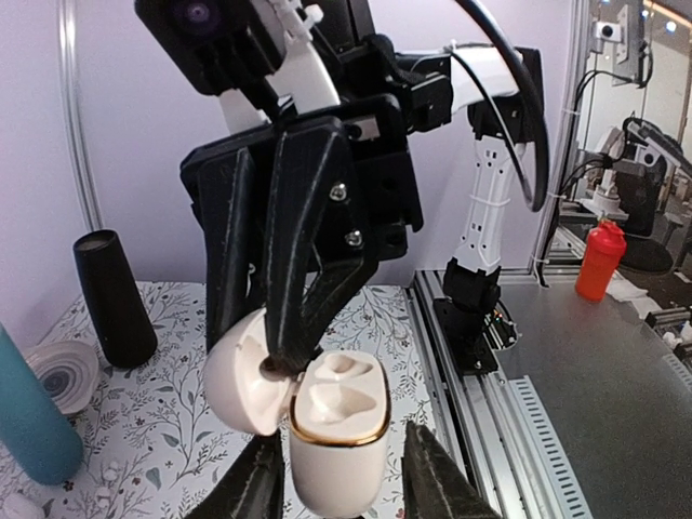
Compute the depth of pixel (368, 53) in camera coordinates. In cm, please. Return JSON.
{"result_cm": 20.1}

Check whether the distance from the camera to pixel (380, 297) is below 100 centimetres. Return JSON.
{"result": true}

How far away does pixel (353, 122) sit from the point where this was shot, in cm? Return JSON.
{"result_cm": 13.7}

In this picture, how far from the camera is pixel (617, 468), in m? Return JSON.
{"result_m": 0.339}

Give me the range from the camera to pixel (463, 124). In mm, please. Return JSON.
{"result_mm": 649}

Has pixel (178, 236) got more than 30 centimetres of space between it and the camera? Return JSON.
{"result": true}

